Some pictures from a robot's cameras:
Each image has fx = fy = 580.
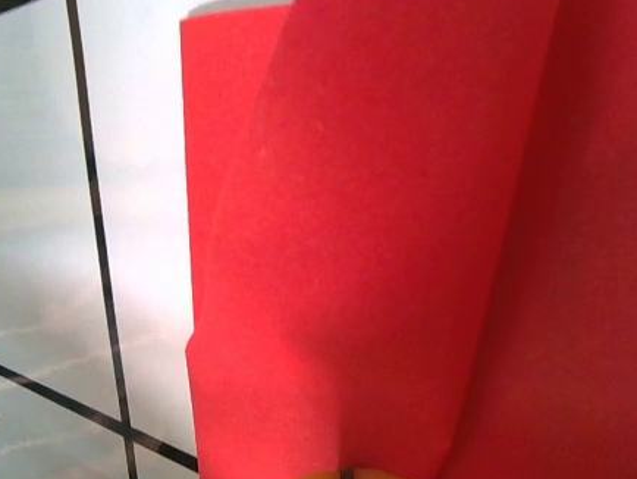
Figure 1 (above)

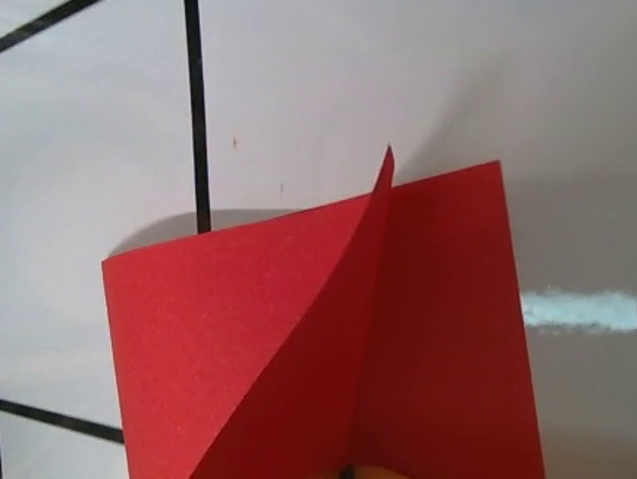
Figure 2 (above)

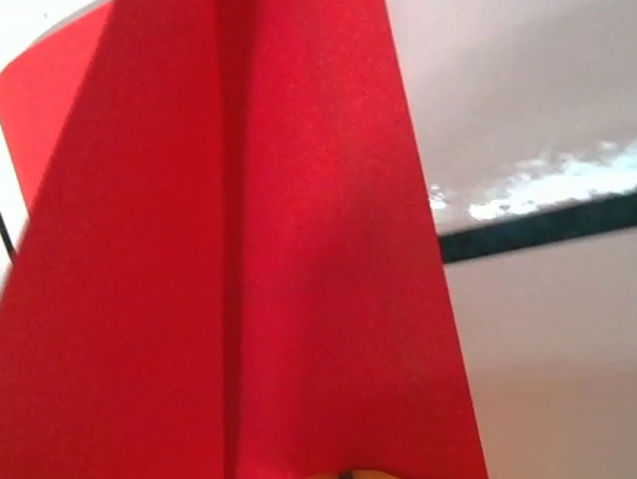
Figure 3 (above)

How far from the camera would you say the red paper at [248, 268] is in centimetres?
9.0 cm
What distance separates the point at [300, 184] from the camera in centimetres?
8.2 cm
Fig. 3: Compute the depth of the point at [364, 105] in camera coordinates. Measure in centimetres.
7.4 cm
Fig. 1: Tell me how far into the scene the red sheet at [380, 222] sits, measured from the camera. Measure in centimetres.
7.3 cm
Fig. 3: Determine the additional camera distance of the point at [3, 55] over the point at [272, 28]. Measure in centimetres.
4.2 cm
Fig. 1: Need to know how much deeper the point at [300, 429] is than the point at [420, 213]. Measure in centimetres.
2.0 cm
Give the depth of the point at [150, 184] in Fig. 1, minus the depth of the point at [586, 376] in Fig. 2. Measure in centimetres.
4.4 cm
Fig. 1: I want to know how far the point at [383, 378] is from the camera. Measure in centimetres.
7.8 cm
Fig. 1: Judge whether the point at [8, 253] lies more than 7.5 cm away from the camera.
yes
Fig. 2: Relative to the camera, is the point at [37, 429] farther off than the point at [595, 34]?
yes
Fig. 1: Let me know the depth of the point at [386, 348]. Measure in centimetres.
7.7 cm
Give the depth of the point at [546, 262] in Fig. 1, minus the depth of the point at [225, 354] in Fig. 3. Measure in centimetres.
-3.2 cm
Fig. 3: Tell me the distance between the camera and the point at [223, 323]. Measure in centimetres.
9.6 cm
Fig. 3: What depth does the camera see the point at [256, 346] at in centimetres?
9.3 cm
